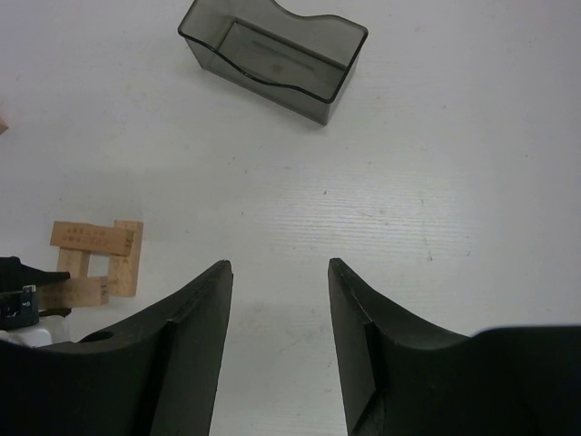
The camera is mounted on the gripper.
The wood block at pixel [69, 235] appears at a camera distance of 34.2 centimetres.
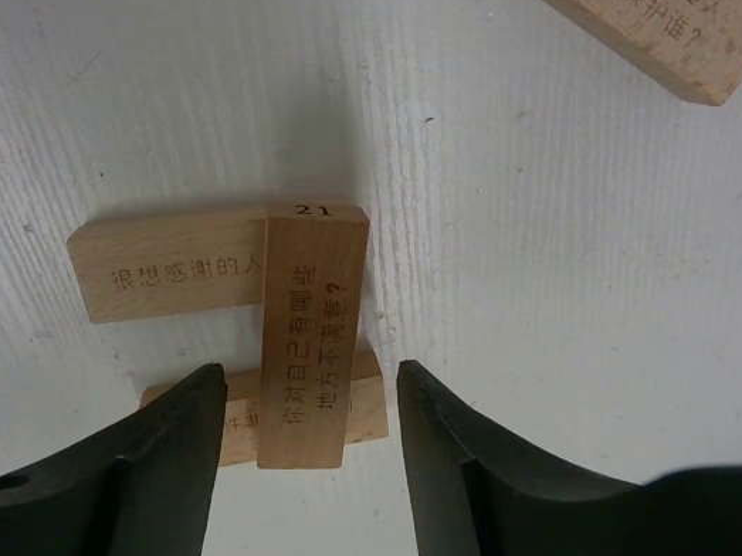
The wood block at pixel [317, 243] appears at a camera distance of 13.2 centimetres.
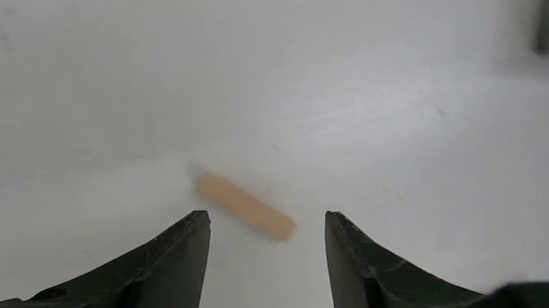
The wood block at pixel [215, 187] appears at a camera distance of 29.3 centimetres.
